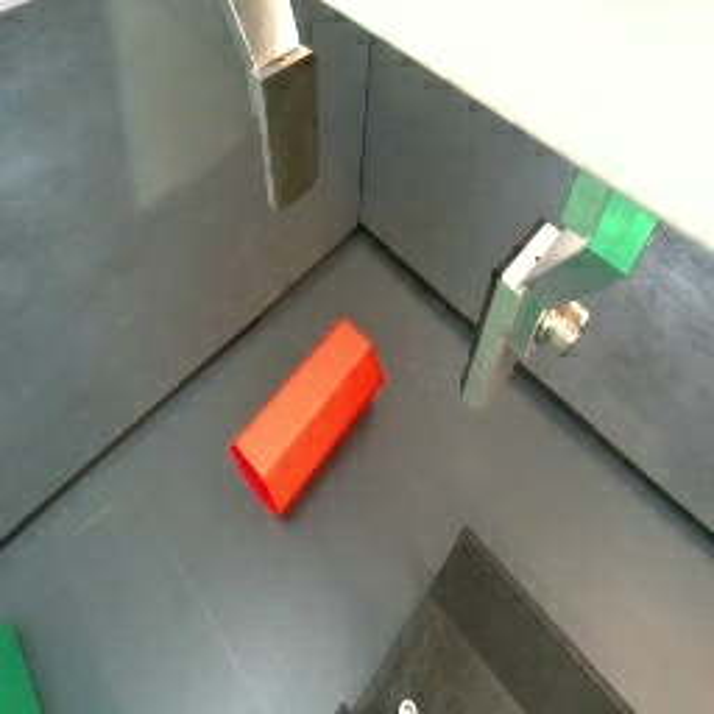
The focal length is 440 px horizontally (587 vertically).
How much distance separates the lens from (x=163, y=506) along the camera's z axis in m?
0.295

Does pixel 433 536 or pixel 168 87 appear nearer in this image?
pixel 433 536

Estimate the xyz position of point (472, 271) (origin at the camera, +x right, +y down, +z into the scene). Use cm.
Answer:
(10.0, -5.3, 35.2)

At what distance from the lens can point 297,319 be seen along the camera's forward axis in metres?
0.368

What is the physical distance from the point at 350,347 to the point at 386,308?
0.278 ft

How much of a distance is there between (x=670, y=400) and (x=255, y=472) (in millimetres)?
279

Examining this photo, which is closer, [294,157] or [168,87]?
[294,157]

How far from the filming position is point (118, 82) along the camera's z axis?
29.8 centimetres

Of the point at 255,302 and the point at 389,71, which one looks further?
the point at 389,71

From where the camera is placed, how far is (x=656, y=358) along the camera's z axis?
0.289 m

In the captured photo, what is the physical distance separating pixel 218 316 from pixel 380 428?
142 mm

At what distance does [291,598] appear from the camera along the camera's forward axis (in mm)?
268

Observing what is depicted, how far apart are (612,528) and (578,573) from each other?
36 millimetres

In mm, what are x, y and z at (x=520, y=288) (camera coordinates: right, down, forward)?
(43, -13, 108)

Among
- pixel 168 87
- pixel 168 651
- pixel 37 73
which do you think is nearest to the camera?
pixel 168 651

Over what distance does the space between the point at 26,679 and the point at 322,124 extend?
356 millimetres

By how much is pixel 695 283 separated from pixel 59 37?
16.87 inches

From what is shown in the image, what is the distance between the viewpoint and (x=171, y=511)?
11.55 inches

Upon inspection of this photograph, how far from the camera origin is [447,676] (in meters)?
0.242

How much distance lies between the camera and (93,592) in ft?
0.886

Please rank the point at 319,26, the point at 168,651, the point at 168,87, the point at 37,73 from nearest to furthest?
the point at 168,651
the point at 37,73
the point at 168,87
the point at 319,26

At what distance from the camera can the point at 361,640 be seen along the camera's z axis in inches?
10.14

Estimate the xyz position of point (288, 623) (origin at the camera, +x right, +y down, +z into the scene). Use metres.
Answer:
(-0.036, 0.119, 0.262)
